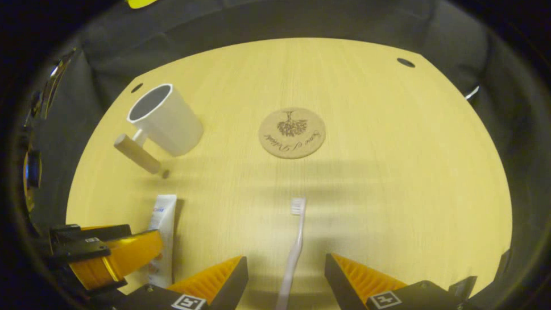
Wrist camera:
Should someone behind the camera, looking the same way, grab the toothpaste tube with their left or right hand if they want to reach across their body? right
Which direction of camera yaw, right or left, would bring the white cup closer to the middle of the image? left
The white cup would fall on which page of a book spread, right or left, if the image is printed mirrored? right
